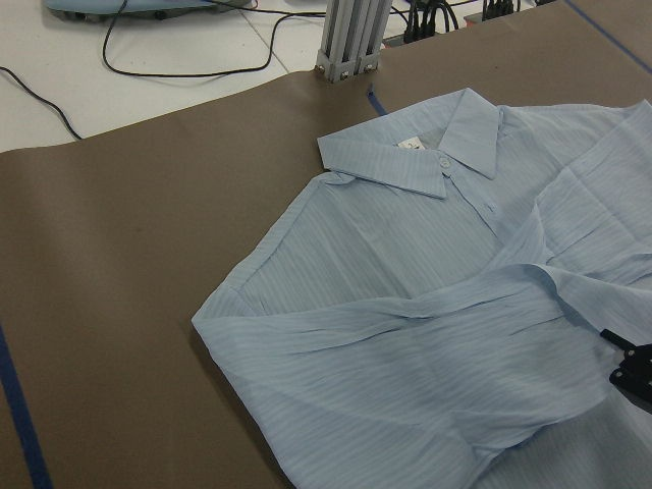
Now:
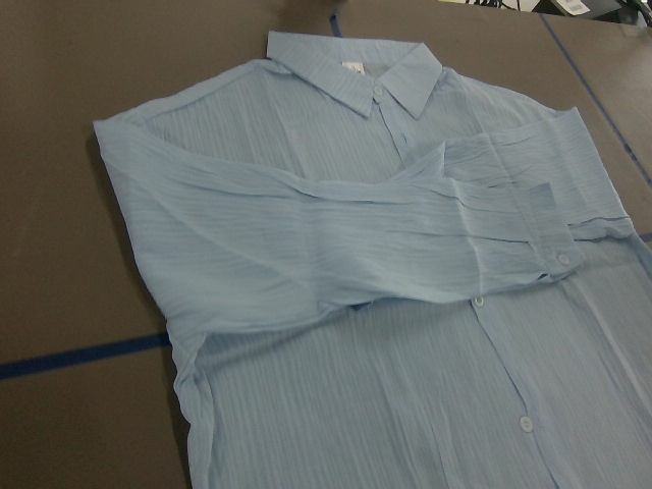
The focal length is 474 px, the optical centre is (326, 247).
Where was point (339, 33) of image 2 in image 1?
[383, 110]
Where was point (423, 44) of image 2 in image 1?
[468, 88]
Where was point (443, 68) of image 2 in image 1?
[498, 109]
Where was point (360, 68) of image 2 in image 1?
[417, 143]
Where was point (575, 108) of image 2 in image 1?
[644, 100]
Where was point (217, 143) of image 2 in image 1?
[310, 291]
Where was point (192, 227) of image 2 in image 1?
[320, 404]
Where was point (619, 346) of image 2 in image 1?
out of view
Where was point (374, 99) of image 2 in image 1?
[444, 173]
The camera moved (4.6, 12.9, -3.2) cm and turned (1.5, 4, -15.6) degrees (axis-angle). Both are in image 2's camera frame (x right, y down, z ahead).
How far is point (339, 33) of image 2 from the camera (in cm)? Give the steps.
Same point in image 1: (383, 110)
Lens distortion: small
Without the rotation = (383, 110) rotated by (-1.5, -4, 15.6) degrees = (382, 140)
Parallax in y = 140 - 33 = 107 px
Pixels from centre = 140 - 247 = -107 px
Depth = (focal length × move down - pixels from centre × move ahead) / parallax = (474 × 12.9 - (-107) × (-3.2)) / 107 = (6114.6 - 342.4) / 107 = 5772.2 / 107 = 53.9 cm
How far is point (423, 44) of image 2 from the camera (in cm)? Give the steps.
Same point in image 1: (468, 88)
Lens distortion: small
Without the rotation = (468, 88) rotated by (-1.5, -4, 15.6) degrees = (467, 143)
Parallax in y = 143 - 44 = 99 px
Pixels from centre = 143 - 247 = -104 px
Depth = (focal length × move down - pixels from centre × move ahead) / parallax = (474 × 12.9 - (-104) × (-3.2)) / 99 = (6114.6 - 332.8) / 99 = 5781.8 / 99 = 58.4 cm
